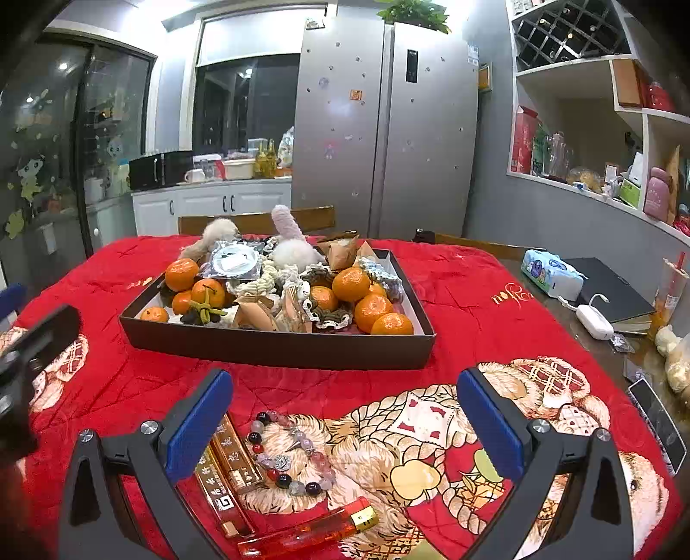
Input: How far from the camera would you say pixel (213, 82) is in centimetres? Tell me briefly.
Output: It's 150.7 cm away.
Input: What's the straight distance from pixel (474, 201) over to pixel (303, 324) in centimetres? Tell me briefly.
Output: My estimate is 134.1 cm.
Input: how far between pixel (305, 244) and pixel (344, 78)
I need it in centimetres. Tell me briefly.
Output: Close to 113.0 cm.
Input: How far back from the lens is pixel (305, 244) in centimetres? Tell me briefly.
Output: About 30.5 cm.
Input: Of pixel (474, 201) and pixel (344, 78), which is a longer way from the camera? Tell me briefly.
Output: Pixel (474, 201) sits farther back.
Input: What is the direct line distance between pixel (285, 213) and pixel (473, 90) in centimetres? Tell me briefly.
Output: Estimated: 133.6 cm.
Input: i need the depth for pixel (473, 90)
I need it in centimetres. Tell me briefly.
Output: Around 93.5 cm.
